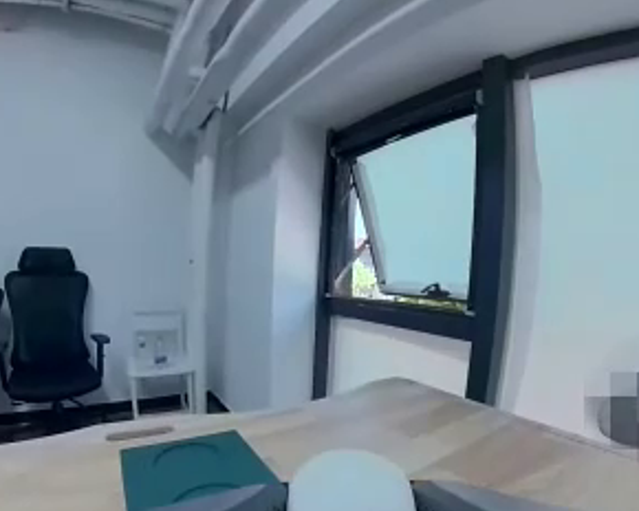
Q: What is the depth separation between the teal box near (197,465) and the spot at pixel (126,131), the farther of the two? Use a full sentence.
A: Measured from the camera, the spot at pixel (126,131) sits behind the teal box near (197,465) by 192.2 cm.
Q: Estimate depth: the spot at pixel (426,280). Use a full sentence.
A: The camera is separated from the spot at pixel (426,280) by 157.3 cm.
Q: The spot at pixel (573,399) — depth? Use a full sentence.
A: The z-distance from the camera to the spot at pixel (573,399) is 75.7 cm.
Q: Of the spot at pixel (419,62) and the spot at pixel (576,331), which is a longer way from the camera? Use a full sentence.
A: As for the spot at pixel (419,62) and the spot at pixel (576,331), the farther away is the spot at pixel (419,62).
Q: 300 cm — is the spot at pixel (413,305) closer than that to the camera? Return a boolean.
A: True
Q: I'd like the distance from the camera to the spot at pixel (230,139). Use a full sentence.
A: The camera is separated from the spot at pixel (230,139) by 238.8 cm.
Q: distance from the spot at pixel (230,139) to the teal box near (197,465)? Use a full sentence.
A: A straight line from the spot at pixel (230,139) to the teal box near (197,465) would be 238.4 cm long.
